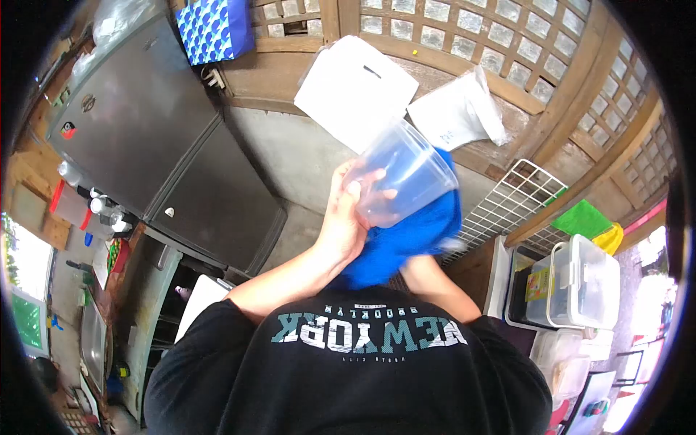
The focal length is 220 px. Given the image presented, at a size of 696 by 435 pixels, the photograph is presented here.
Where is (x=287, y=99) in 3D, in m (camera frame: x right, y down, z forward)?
(-0.206, -0.459, 0.677)

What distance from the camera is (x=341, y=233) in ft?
0.889

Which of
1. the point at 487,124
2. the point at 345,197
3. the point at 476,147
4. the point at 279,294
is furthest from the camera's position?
the point at 476,147

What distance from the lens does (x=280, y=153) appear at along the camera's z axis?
1.069 meters

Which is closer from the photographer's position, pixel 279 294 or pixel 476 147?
pixel 279 294

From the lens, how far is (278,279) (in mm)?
305

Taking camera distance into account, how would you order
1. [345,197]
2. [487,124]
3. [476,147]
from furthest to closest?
[476,147], [487,124], [345,197]

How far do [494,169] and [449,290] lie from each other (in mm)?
500

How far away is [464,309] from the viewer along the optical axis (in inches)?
12.63

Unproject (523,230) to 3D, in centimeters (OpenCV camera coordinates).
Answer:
(61.7, 0.8, 59.7)

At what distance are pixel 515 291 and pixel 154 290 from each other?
179.1 cm

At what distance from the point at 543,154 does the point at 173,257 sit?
1.710 meters

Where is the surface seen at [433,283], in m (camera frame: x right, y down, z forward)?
(0.133, 0.084, 0.312)

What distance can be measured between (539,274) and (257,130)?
50.58 inches

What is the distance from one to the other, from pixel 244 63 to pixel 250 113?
0.968 feet

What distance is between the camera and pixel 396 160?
0.307 metres

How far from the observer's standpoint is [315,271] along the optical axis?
298mm

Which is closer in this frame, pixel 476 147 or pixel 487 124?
pixel 487 124

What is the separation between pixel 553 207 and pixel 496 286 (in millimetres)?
332

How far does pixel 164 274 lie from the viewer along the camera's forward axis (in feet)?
3.148

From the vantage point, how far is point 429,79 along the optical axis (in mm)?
442

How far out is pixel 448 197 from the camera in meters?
0.252
